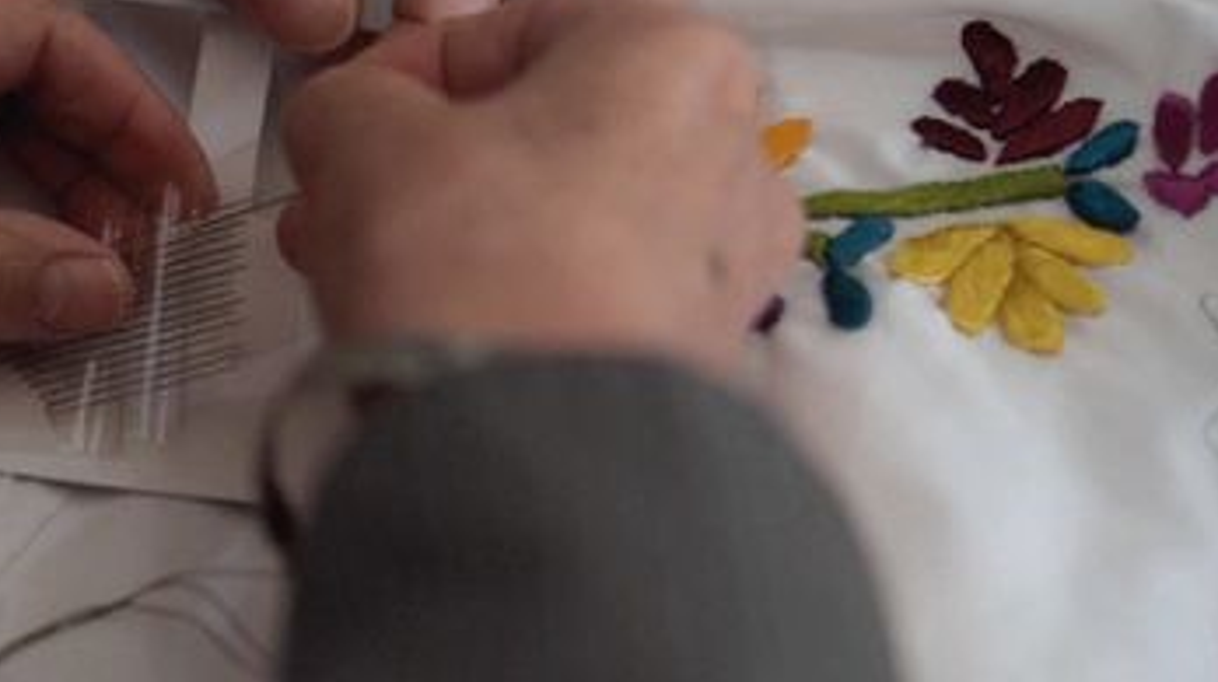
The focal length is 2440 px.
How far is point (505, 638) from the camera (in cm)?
31.9
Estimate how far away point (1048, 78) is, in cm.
45.0
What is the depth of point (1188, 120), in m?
0.436
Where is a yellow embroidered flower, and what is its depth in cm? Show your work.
Pixel: (1013, 274)
Edge pixels: (890, 271), (1128, 260)
Span in pixels = sqrt((1128 - 890)^2 + (271 - 260)^2) = 238 px
True span: about 4.2 cm
Depth = focal length * true span / span in pixels = 2440 * 4.2 / 238 = 43.1 cm
